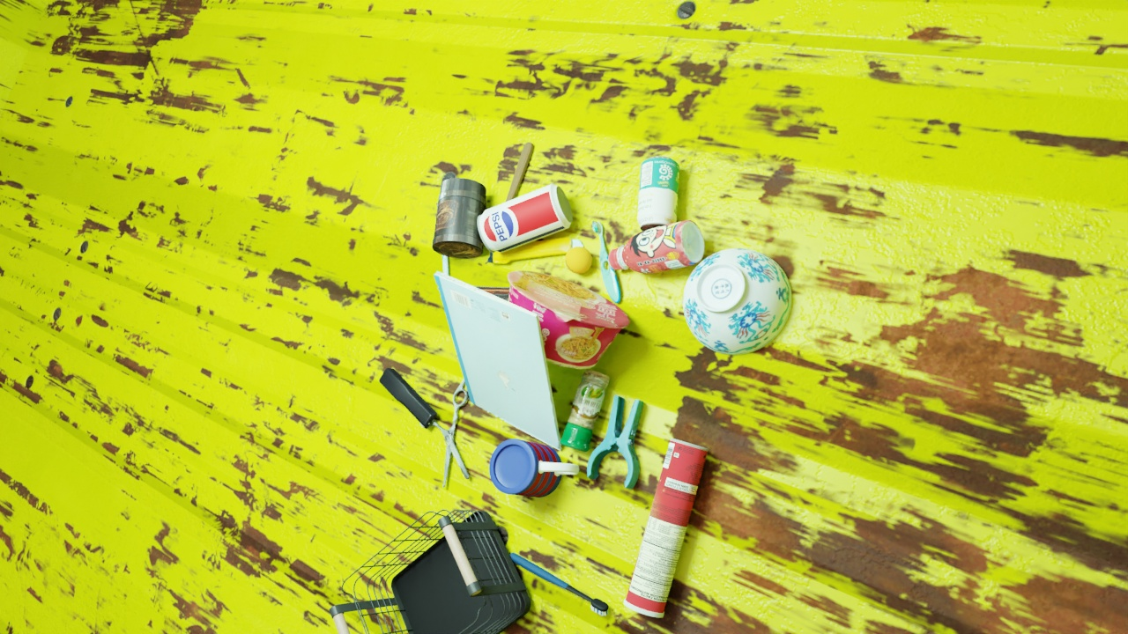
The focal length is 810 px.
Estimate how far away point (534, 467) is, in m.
1.08
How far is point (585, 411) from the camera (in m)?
1.10
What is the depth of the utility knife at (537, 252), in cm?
124.5
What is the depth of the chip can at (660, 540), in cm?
102.0
